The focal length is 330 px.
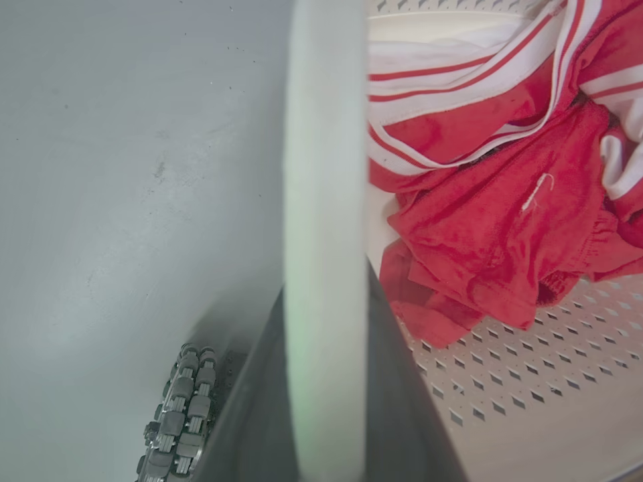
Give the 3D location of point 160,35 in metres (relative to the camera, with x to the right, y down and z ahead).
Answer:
(-0.183, -0.234, 0.368)

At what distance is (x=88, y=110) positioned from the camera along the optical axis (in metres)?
0.374

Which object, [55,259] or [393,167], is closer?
[393,167]

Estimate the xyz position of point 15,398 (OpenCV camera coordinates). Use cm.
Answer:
(-41.9, 21.6, 45.4)

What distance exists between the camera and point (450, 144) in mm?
197

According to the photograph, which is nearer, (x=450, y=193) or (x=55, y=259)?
(x=450, y=193)

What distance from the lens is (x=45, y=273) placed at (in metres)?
0.413

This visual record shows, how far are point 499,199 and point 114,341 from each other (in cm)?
49.1

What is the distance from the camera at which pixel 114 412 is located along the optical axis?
48.4 centimetres

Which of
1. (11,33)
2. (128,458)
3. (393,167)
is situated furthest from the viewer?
(128,458)

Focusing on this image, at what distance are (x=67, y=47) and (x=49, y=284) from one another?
28.1 cm

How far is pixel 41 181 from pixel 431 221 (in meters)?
0.438

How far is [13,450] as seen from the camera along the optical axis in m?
0.475

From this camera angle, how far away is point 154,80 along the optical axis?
37.6 cm

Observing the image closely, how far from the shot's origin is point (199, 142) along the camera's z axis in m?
0.398

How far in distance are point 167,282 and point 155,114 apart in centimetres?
21.0

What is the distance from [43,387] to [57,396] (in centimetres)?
2.1

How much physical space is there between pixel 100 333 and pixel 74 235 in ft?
0.446

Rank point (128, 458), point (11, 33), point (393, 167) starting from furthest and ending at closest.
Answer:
point (128, 458), point (11, 33), point (393, 167)

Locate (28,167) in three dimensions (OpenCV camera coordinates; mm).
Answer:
(-338, -85, 381)

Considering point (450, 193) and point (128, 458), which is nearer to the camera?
point (450, 193)

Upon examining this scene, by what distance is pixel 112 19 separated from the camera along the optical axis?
357 millimetres

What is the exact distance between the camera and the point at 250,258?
45.4cm
